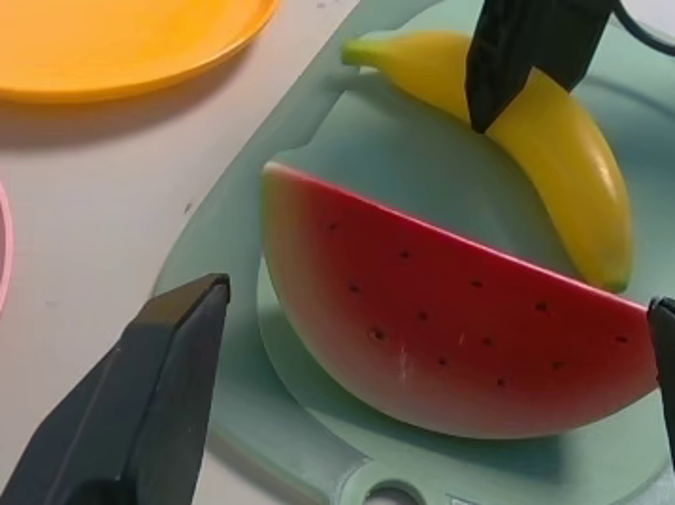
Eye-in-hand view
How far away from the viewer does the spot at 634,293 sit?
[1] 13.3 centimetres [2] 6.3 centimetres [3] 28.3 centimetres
3
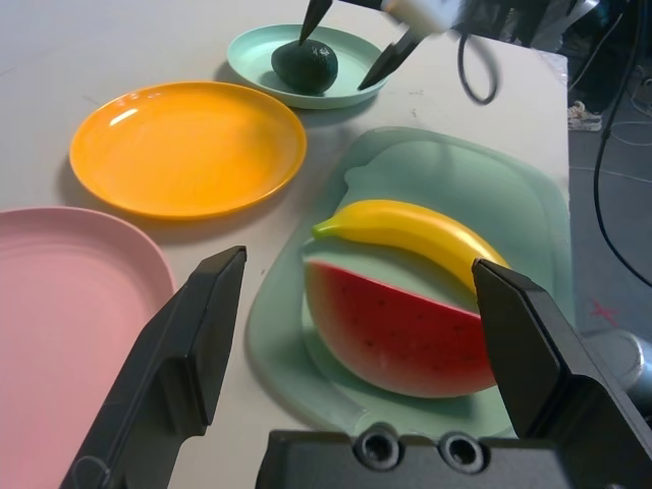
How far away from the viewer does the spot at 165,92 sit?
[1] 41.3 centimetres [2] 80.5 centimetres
1
